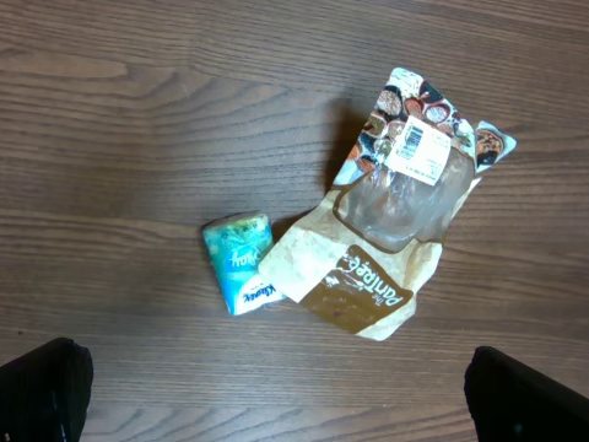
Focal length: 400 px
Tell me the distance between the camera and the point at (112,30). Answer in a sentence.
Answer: As far as I can tell, the point at (112,30) is 11.8 inches from the camera.
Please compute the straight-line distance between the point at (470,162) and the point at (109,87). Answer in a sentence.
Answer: The segment joining the point at (470,162) and the point at (109,87) has a length of 11.5 inches.
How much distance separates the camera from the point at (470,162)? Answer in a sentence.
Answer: The distance between the lens and the point at (470,162) is 12.9 inches.
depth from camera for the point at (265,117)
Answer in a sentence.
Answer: The distance between the camera and the point at (265,117) comes out to 13.1 inches.
